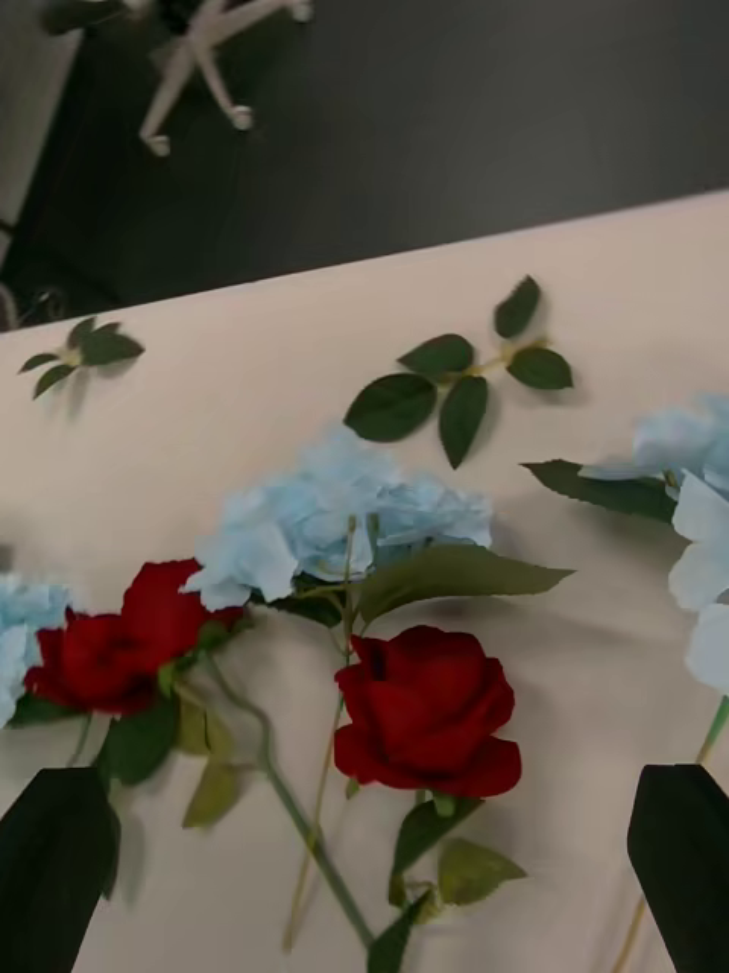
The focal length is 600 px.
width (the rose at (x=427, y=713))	8.1 centimetres.
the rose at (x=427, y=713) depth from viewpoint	27.4 centimetres.
